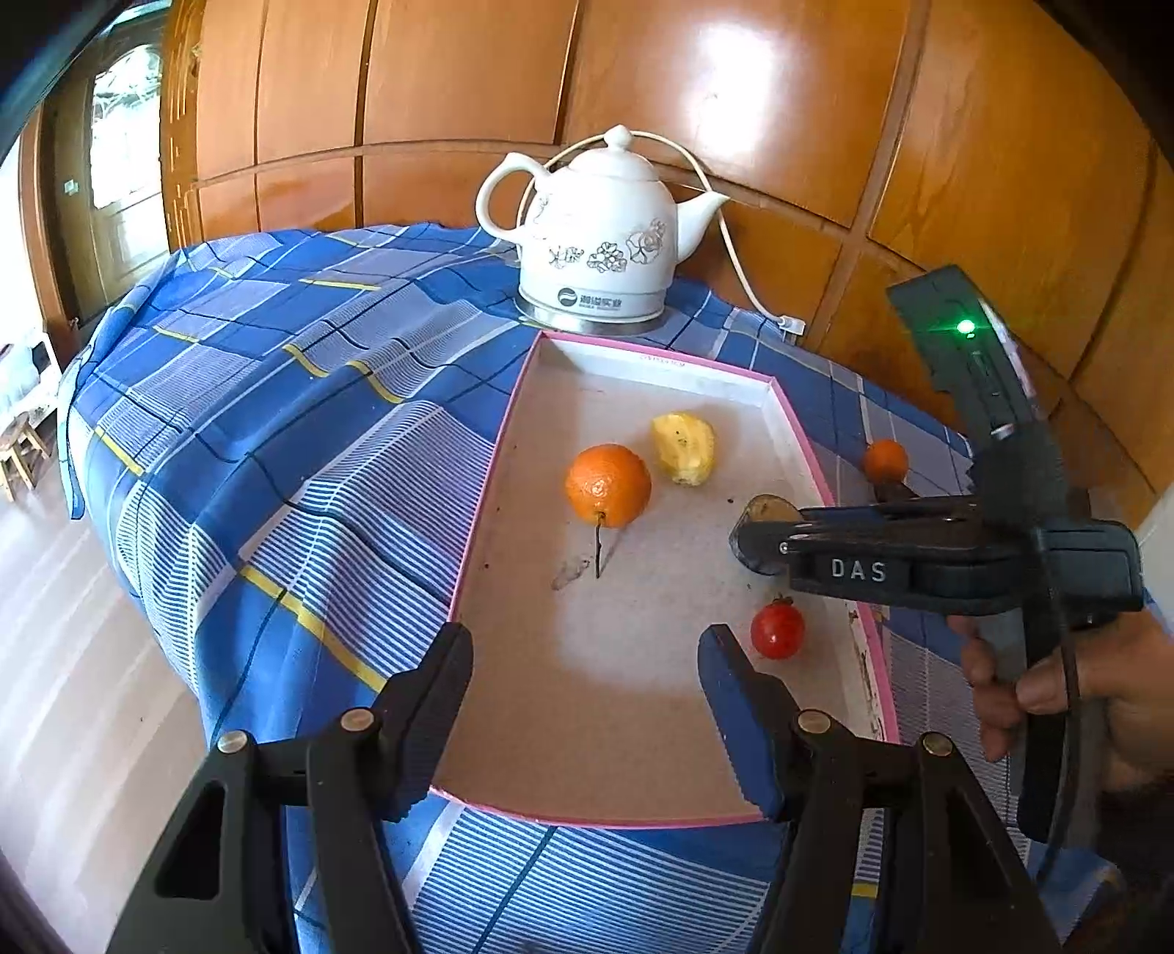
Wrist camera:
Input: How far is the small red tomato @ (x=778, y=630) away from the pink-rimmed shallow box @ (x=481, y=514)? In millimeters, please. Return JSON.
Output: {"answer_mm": 142}
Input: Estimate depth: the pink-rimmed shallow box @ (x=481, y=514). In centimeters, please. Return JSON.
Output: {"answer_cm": 20}
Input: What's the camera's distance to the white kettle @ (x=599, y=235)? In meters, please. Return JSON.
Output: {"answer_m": 0.33}
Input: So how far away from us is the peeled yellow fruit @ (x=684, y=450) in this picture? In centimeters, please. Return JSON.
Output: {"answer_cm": 25}
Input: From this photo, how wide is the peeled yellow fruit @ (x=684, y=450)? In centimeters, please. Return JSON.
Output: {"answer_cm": 4}
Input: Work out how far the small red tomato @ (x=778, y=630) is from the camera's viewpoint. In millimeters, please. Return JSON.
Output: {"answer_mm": 181}
